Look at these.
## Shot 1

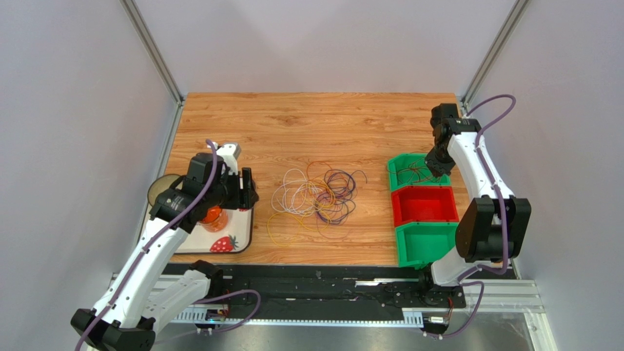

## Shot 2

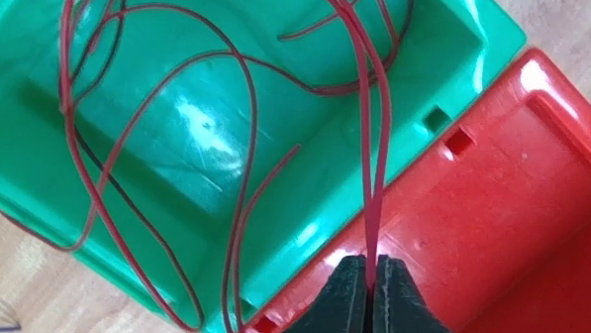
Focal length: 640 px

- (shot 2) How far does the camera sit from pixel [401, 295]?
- 4.4 in
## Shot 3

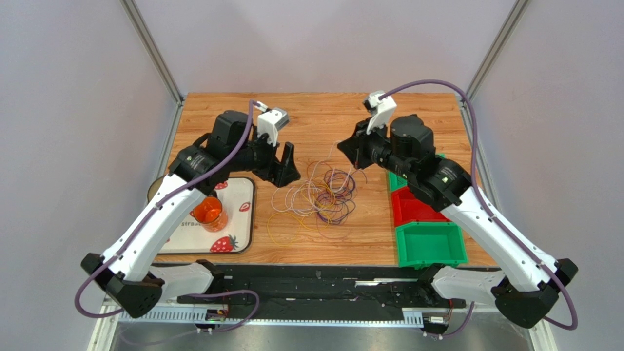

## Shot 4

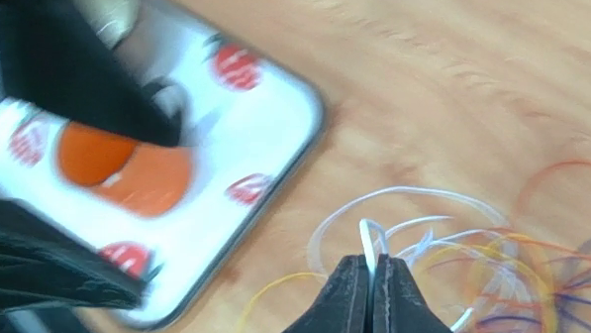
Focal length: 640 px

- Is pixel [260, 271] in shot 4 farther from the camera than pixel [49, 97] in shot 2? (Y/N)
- Y
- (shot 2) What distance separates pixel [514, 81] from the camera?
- 7.0 in
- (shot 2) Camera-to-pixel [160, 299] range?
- 9.5 in
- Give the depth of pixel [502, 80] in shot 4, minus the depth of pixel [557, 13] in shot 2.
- 11.2 in
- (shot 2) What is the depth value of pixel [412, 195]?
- 7.7 in
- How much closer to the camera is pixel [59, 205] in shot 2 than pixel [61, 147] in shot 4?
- 12.9 in
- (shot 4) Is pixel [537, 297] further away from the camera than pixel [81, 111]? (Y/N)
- Y
